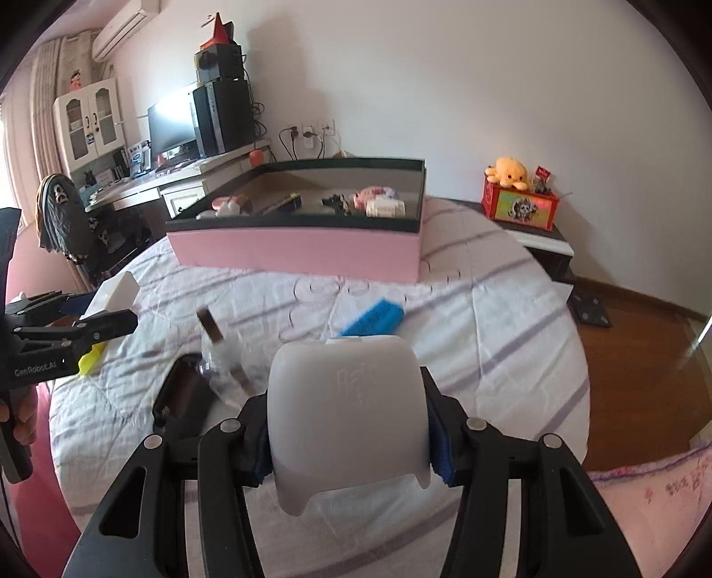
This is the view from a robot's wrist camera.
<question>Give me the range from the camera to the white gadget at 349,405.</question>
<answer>7.5 centimetres.</answer>
